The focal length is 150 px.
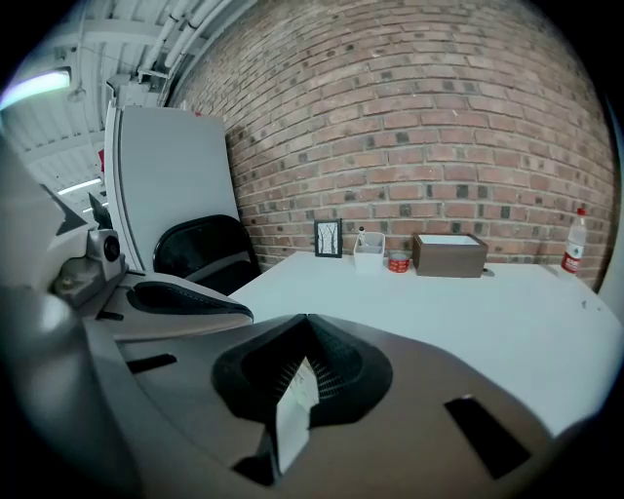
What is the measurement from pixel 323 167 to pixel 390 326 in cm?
52.8

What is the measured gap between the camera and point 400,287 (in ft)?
1.103

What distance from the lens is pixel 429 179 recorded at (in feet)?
1.171

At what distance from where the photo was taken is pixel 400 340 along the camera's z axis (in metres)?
0.062

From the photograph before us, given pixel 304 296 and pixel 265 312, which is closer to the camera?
pixel 265 312

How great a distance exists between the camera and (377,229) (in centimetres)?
49.2

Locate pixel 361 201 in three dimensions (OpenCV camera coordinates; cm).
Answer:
(17.7, -15.3, 48.7)

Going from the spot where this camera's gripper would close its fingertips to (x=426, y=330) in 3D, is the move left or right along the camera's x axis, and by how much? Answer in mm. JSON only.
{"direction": "right", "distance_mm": 218}

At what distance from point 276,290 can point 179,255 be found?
388 millimetres

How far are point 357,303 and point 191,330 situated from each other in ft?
1.043

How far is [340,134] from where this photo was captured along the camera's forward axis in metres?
0.434

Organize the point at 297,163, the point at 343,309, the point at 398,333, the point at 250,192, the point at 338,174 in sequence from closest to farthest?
the point at 398,333 → the point at 343,309 → the point at 338,174 → the point at 297,163 → the point at 250,192

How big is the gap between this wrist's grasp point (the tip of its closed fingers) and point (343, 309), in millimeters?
234

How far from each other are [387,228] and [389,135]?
0.305 m

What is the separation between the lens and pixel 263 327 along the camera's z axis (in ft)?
0.256

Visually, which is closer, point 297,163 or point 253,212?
point 297,163

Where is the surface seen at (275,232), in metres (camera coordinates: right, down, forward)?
(-0.175, -0.063, 0.728)

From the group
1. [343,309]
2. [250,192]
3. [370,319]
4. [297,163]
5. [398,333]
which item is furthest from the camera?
[250,192]

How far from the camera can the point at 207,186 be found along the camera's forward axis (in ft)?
1.812

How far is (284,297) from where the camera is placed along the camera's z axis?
0.378 m

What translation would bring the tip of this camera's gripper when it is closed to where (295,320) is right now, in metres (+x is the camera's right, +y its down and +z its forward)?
(-0.003, 0.000, -0.010)

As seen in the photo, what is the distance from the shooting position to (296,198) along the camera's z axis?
1.980 feet

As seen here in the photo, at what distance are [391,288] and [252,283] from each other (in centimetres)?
42.2

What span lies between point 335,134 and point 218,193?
1.849ft

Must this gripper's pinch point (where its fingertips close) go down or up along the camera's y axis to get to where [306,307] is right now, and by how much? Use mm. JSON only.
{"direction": "down", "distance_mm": 94}

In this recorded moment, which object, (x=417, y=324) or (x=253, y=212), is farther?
(x=253, y=212)

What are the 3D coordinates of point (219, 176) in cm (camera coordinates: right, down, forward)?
(-42.9, -32.4, 60.0)
